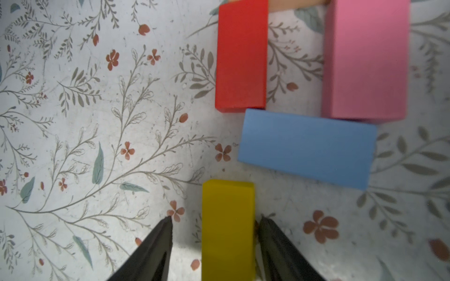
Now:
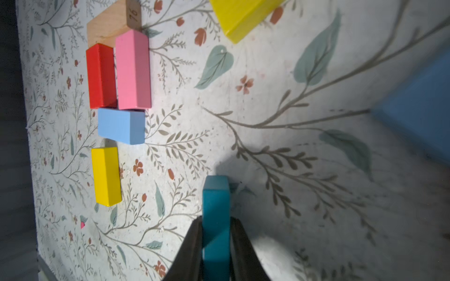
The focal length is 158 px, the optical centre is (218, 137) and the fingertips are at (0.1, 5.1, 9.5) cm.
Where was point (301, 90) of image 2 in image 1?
out of view
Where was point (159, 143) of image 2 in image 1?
[402, 187]
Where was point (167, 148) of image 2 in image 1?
[430, 199]
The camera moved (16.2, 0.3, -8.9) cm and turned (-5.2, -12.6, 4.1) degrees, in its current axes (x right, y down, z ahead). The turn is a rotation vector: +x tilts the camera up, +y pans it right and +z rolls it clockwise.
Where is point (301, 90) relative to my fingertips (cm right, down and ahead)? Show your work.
Match in image 1: out of view, so can't triangulate
Estimated depth ≈ 8.3 cm
Right of the camera = (x - centre x) * depth / focal length = (301 - 218) * 8.3 / 158 = 4.4 cm
Down from the camera = (y - centre y) * depth / focal length = (90 - 137) * 8.3 / 158 = -2.5 cm
Offset = (right, down, depth) - fingertips = (4.4, -2.5, 8.3) - (0.1, 5.1, 9.5) = (4.3, -7.6, -1.2) cm
Would closing now pinch that exact spot? no
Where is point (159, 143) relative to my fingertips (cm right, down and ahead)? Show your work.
Match in image 1: (402, 187)
Lens distortion: small
With the camera's turn undone = (402, 187) rotated by (5.2, 12.6, -4.1) degrees = (511, 168)
Parallax in x = 511 - 159 = 352 px
Pixels from centre = 511 - 218 = 293 px
Depth = (focal length * move right - pixels from centre * move ahead) / parallax = (158 * 16.2 - 293 * (-8.9)) / 352 = (2559.6 - (-2607.7)) / 352 = 5167.3 / 352 = 14.7 cm
Right of the camera = (x - centre x) * depth / focal length = (159 - 218) * 14.7 / 158 = -5.5 cm
Down from the camera = (y - centre y) * depth / focal length = (143 - 137) * 14.7 / 158 = 0.6 cm
Offset = (right, down, depth) - fingertips = (-5.5, 0.6, 14.7) - (0.1, 5.1, 9.5) = (-5.6, -4.5, 5.2) cm
Would closing now pinch that exact spot? no
